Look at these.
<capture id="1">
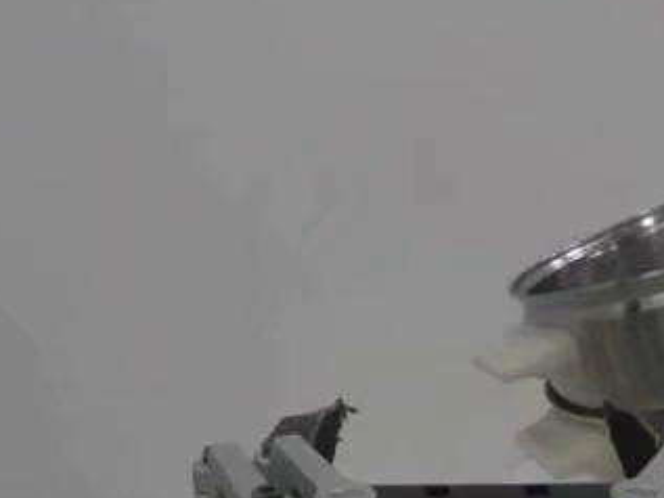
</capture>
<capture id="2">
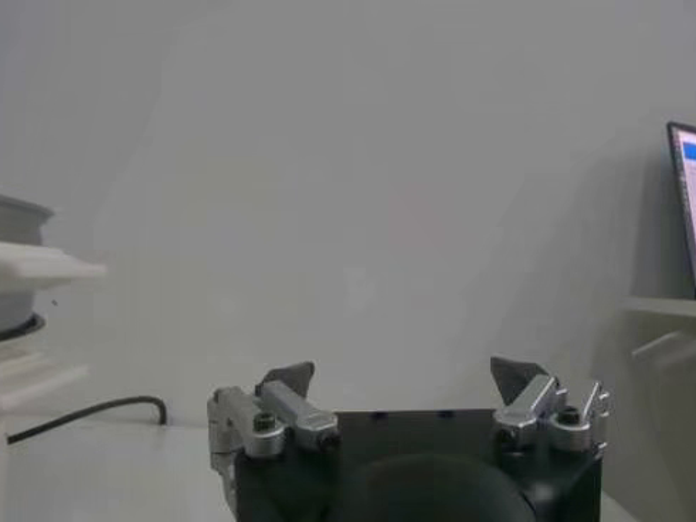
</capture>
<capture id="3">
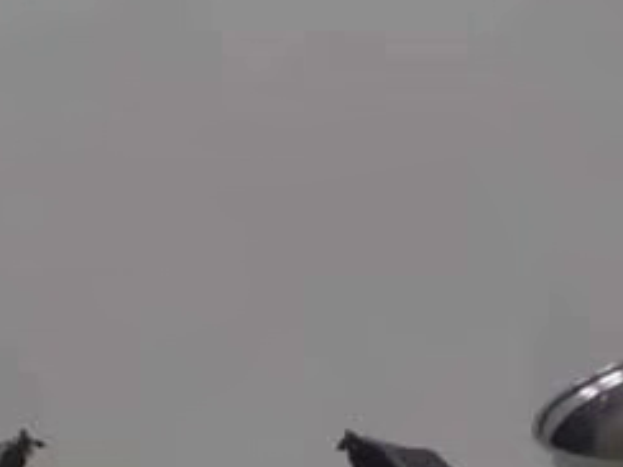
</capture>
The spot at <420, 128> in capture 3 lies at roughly 73.1 centimeters from the camera.
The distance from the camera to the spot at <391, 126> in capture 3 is 72.7 centimeters.
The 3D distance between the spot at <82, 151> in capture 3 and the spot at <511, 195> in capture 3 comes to 36.2 centimeters.
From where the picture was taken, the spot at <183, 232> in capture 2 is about 59.3 centimeters away.
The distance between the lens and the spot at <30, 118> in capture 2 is 56.8 centimeters.
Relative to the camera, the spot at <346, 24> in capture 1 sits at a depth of 68.3 centimeters.
